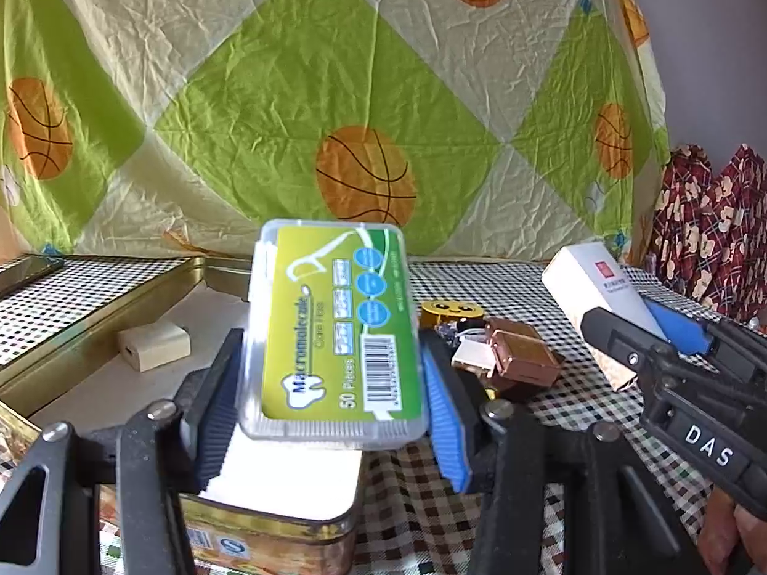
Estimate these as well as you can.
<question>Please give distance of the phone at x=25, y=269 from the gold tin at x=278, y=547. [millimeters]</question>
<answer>~518 millimetres</answer>
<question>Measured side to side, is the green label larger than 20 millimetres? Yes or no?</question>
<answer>yes</answer>
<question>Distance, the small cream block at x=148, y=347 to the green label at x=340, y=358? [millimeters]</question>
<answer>~199 millimetres</answer>
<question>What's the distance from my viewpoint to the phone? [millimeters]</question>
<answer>~403 millimetres</answer>
